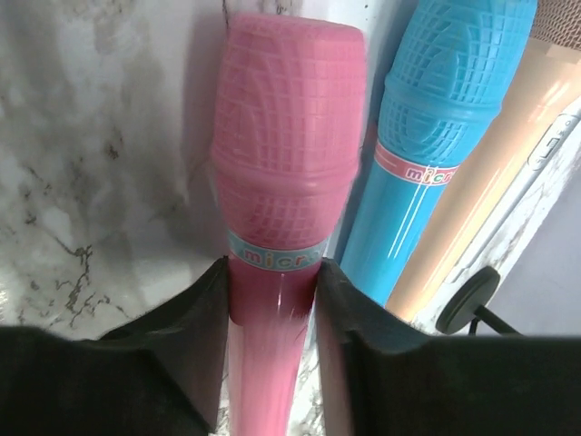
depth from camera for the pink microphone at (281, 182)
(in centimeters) It's about 9.3 centimeters away.
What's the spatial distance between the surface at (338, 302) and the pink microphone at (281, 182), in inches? Estimated: 1.4 inches.
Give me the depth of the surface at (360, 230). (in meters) Roughly 0.180 meters from the viewpoint.
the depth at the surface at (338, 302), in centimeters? Its depth is about 9.5 centimeters.
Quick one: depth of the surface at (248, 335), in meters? It's 0.134 meters away.
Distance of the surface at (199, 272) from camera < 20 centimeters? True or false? True
